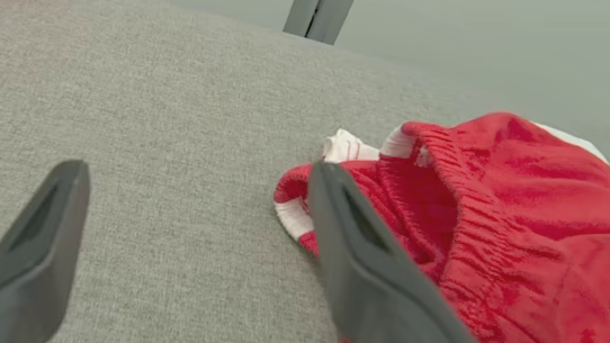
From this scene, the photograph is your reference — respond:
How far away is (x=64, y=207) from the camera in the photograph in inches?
3.30

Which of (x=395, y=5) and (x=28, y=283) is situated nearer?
(x=28, y=283)

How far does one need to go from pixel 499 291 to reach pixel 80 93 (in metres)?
0.21

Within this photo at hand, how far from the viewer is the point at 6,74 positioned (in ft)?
0.86

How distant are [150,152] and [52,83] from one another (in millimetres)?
71

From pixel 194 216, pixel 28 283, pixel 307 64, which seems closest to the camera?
pixel 28 283

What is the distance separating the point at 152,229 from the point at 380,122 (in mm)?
187

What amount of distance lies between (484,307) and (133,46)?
0.811 ft

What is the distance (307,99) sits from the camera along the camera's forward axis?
354mm

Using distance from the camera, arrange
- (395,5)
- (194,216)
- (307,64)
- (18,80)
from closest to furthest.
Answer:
(194,216) → (18,80) → (307,64) → (395,5)

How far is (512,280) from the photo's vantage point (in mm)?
195

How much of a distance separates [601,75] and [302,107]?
691mm

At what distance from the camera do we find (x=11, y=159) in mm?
220

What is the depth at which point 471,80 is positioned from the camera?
0.86m

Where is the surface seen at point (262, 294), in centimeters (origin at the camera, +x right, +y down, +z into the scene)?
(-1.7, 4.9, 22.2)

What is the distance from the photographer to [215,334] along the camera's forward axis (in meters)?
0.20

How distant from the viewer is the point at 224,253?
229 mm

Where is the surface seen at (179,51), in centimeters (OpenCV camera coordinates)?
(-8.1, -7.9, 34.8)

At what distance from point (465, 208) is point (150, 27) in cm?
25.3

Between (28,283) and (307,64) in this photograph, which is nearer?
(28,283)

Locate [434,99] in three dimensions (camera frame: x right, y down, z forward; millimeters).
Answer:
(93, -54, 433)

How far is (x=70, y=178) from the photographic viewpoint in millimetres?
90

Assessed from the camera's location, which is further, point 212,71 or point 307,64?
point 307,64
